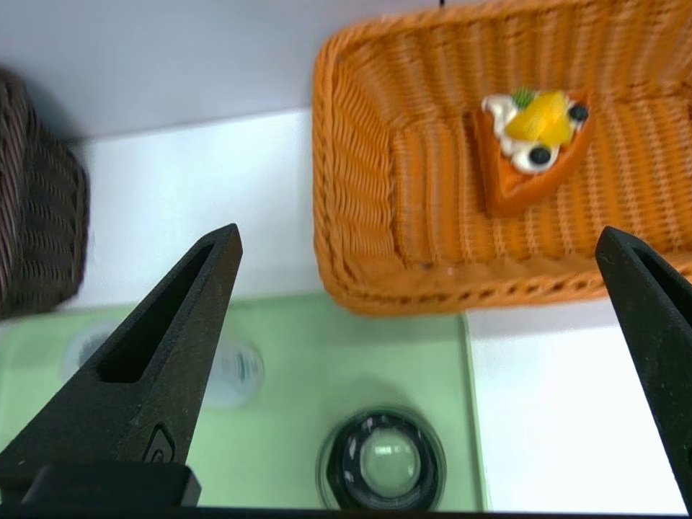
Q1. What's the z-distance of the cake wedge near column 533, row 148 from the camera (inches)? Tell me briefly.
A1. Depth: 11.4 inches.

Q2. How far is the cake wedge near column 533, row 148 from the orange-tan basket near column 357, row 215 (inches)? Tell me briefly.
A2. Around 4.7 inches, point to point.

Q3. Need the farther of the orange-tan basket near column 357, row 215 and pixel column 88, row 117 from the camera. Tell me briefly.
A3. Pixel column 88, row 117, by depth.

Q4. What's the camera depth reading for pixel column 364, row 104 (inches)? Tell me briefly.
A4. Roughly 13.4 inches from the viewpoint.

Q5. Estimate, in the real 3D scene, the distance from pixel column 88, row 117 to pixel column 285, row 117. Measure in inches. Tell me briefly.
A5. Just about 6.6 inches.

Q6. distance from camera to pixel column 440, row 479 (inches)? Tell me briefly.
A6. Approximately 10.9 inches.

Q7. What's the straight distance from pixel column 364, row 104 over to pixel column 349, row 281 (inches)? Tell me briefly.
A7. They're about 5.7 inches apart.

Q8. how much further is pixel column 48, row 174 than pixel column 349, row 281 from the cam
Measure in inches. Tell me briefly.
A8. Roughly 4.1 inches.

